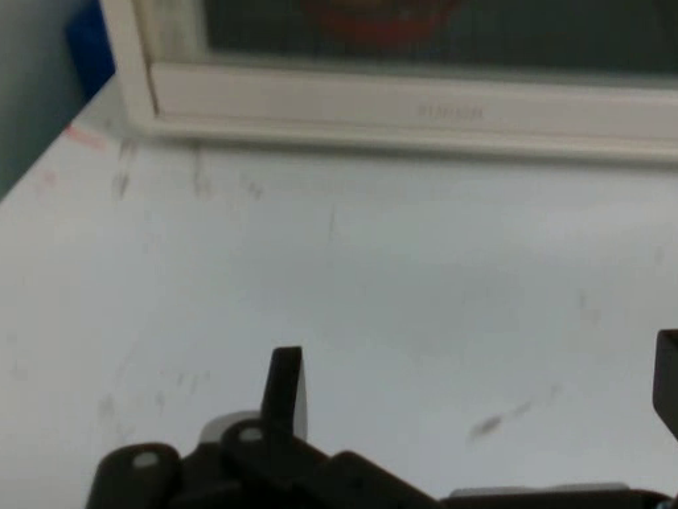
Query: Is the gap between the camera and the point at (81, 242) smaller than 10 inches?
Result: no
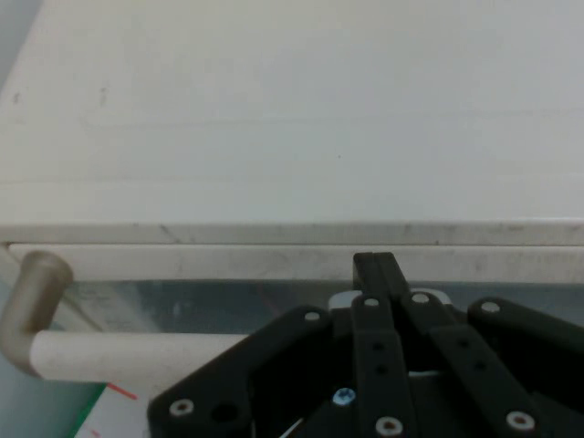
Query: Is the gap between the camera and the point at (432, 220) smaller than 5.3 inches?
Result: no
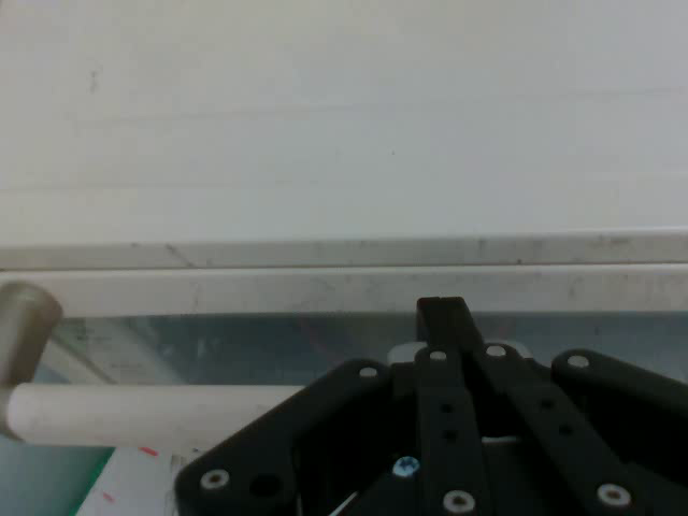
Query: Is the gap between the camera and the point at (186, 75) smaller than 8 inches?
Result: no
